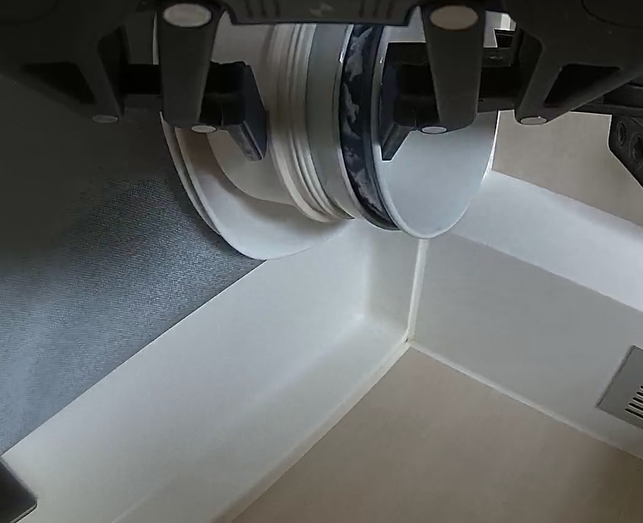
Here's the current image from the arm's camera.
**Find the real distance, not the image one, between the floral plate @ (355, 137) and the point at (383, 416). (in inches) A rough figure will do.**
13 in

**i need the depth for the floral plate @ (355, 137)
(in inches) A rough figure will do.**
5 in

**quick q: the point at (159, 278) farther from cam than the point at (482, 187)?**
no

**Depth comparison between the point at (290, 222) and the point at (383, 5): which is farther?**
the point at (290, 222)

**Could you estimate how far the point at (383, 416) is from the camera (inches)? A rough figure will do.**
15 in

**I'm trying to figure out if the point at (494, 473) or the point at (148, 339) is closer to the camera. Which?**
the point at (148, 339)

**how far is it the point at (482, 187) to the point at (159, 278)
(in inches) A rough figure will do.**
13 in

